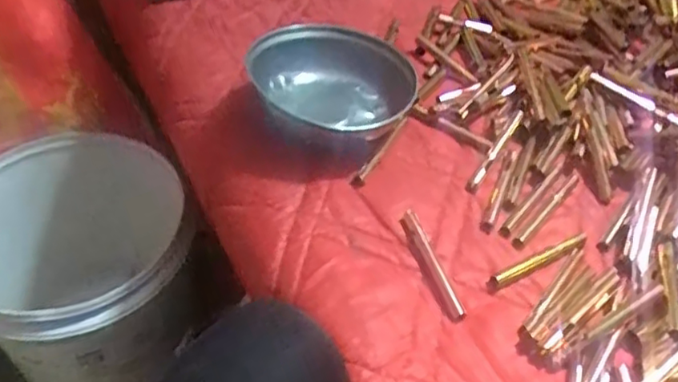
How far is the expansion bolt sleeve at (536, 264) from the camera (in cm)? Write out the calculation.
Edges: (488, 286), (586, 235)
Real size ≈ 8.0 cm
Size in pixels = sqrt((586 - 488)^2 + (286 - 235)^2) = 110 px
Focal length ≈ 630 px
Depth = focal length * real size / size in pixels = 630 * 8.0 / 110 = 45.8 cm
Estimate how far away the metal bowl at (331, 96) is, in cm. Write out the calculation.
Edges: (245, 54), (403, 119)
Real size ≈ 14.2 cm
Size in pixels = sqrt((403 - 245)^2 + (119 - 54)^2) = 171 px
Depth = focal length * real size / size in pixels = 630 * 14.2 / 171 = 52.3 cm
